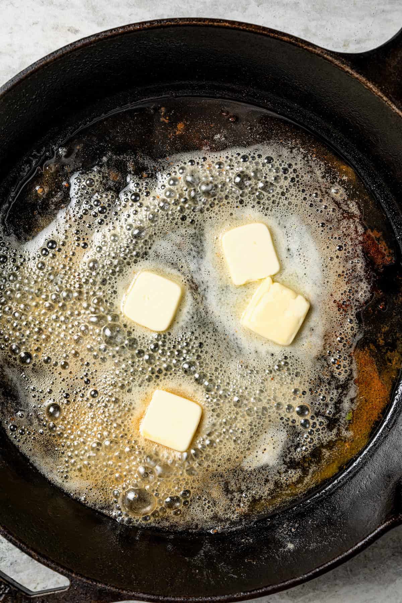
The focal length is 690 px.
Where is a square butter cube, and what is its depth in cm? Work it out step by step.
Location: (275, 312)
Endpoints: (250, 301), (300, 324)
Apparent span = √((300 - 250)² + (324 - 301)²) = 55 px
Real span ≈ 3.2 cm
Distance = focal length · real span / apparent span = 690 · 3.2 / 55 = 40.1 cm
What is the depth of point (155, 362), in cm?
40.5
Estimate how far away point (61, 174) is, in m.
0.412
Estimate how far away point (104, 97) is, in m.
0.417
